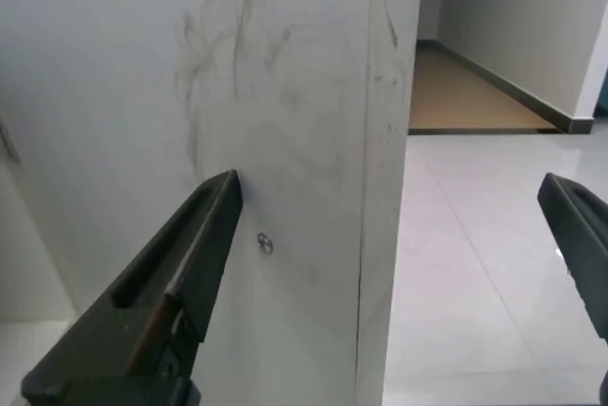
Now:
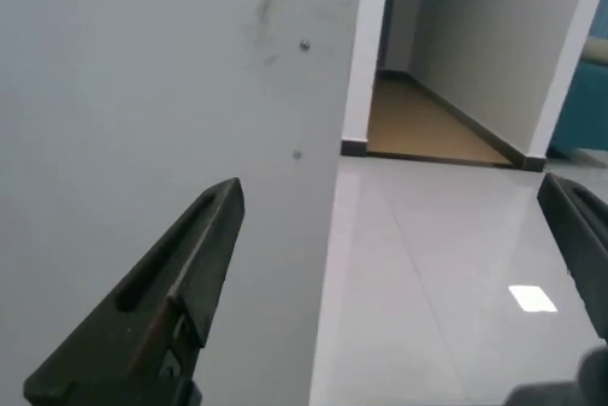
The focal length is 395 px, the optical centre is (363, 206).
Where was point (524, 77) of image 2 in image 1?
[565, 36]
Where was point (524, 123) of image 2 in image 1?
[568, 89]
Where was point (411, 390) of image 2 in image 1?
[480, 363]
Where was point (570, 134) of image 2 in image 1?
out of view
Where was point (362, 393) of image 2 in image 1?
[435, 367]
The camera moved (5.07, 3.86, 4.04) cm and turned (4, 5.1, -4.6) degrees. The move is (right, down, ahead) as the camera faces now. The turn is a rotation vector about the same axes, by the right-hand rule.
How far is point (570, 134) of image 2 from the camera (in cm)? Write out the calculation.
Same point in image 1: out of view, so can't triangulate
Depth ≈ 201.2 cm
